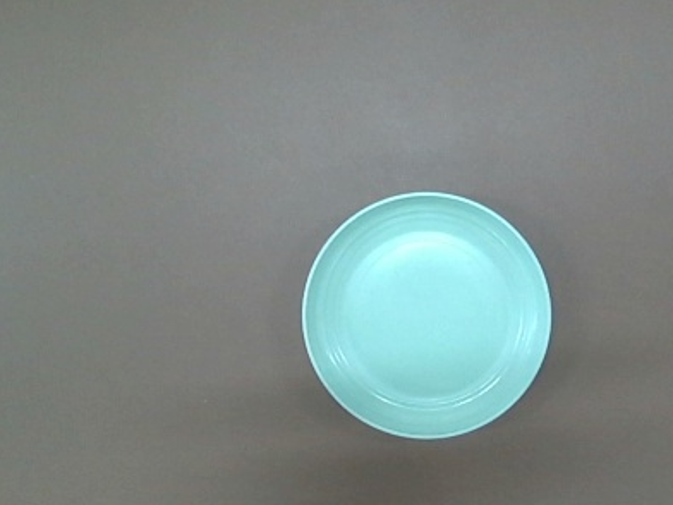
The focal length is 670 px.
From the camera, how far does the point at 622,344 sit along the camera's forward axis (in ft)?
1.733

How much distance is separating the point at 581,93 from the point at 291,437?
1.221 feet

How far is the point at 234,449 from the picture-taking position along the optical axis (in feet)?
1.868

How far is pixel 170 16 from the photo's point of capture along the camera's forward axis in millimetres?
564

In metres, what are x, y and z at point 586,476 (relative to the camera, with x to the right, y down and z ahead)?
(0.212, 0.191, 0.535)

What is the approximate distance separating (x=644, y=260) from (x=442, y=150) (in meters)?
0.190

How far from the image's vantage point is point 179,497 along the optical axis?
22.69 inches

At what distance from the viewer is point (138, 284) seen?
0.574 m

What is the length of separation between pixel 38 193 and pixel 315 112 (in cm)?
23.8

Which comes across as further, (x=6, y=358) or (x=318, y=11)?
(x=6, y=358)

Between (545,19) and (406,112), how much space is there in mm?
134

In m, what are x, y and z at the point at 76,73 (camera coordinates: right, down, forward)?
(-0.208, -0.144, 0.574)

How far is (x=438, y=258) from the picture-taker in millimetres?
538

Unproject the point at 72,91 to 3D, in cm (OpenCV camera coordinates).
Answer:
(-21.1, -12.9, 57.5)

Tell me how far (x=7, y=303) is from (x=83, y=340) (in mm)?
70

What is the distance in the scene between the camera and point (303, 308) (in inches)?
20.97

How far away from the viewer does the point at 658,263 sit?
523 mm

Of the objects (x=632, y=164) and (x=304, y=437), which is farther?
(x=304, y=437)

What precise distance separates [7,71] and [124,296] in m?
0.204

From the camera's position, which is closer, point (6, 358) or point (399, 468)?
point (399, 468)

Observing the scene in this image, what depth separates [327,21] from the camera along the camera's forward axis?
0.549 m
